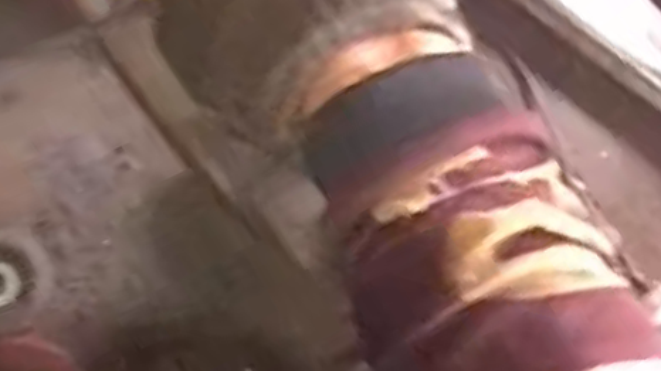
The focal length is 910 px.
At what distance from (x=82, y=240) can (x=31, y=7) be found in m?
0.161

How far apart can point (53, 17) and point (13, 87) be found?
0.057 m

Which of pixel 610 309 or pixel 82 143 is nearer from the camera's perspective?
pixel 610 309

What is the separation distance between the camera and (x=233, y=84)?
0.339 metres

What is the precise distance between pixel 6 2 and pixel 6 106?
0.226ft

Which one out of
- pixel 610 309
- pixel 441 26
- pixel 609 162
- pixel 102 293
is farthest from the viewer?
pixel 609 162

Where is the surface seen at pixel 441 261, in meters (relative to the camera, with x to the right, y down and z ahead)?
(0.033, 0.023, 0.270)

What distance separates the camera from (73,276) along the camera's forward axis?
534mm

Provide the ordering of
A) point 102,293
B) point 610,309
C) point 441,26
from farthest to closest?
point 102,293 → point 441,26 → point 610,309

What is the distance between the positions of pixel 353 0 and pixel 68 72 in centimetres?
33.2

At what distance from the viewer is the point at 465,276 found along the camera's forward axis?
269 mm

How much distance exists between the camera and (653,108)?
149.1cm

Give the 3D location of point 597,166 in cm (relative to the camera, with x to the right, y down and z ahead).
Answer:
(43.4, -3.1, 146.3)

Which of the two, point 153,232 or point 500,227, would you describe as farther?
point 153,232

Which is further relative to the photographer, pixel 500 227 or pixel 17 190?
pixel 17 190

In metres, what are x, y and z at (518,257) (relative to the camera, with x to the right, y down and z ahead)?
(0.057, 0.022, 0.271)

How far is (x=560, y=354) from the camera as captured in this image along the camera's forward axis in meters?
0.257

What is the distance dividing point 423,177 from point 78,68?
0.365m

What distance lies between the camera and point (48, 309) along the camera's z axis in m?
0.528

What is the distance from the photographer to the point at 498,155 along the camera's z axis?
290 mm

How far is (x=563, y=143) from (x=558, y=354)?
1234 mm

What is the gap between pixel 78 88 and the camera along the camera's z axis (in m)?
0.586

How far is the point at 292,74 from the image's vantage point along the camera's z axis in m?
0.305
